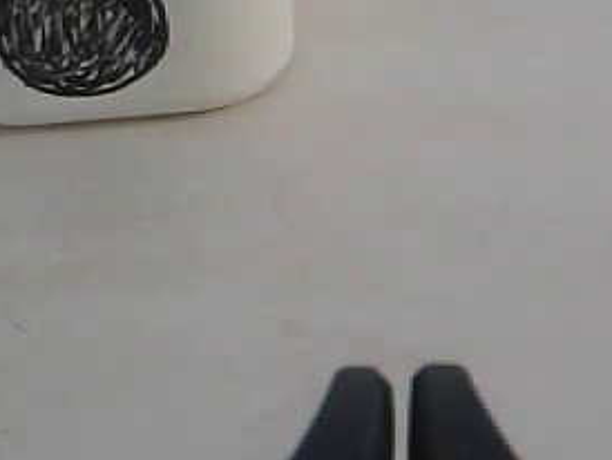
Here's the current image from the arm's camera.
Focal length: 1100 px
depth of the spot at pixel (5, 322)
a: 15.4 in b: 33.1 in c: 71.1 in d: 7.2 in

a

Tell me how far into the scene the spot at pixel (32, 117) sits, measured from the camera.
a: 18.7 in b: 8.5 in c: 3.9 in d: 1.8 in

a

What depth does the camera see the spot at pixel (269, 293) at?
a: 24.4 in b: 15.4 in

b

